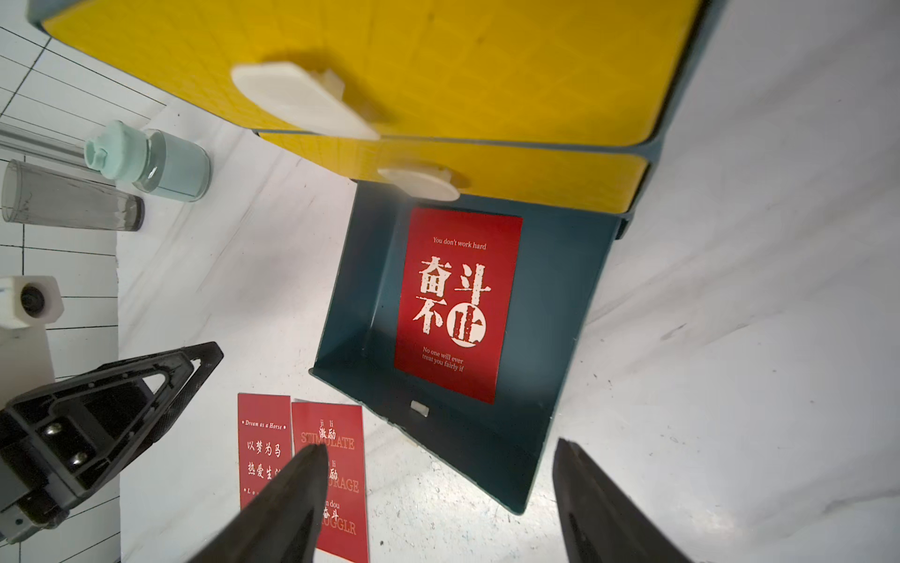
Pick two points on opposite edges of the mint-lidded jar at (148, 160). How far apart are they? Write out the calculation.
Real size ≈ 7.5 cm
Opposite edges: (138, 188), (159, 131)
Apparent size = √((159 − 138)² + (188 − 131)²) = 61 px
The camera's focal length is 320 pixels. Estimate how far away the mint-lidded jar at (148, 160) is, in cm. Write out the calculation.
Distance = focal length × real size / apparent size = 320 × 7.5 / 61 = 39.3 cm
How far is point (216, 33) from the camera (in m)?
0.081
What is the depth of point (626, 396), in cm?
21.5
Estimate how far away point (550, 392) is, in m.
0.233
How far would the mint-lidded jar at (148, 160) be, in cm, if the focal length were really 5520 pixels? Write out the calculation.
Distance = focal length × real size / apparent size = 5520 × 7.5 / 61 = 678.7 cm
